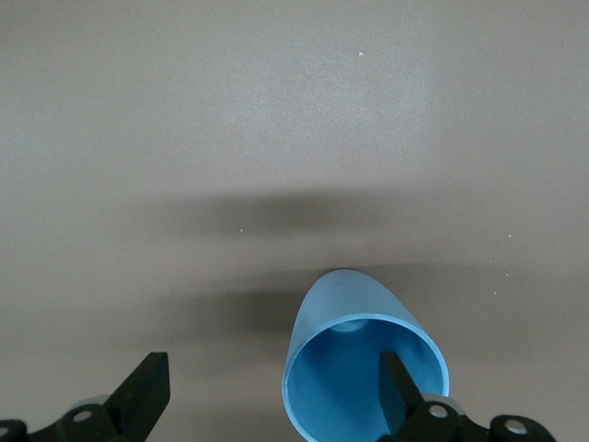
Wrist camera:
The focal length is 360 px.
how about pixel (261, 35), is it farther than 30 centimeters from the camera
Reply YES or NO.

NO

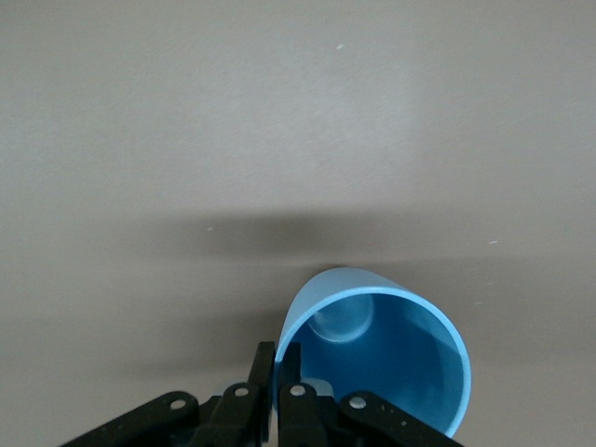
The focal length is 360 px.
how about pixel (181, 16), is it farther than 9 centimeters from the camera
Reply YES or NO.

YES

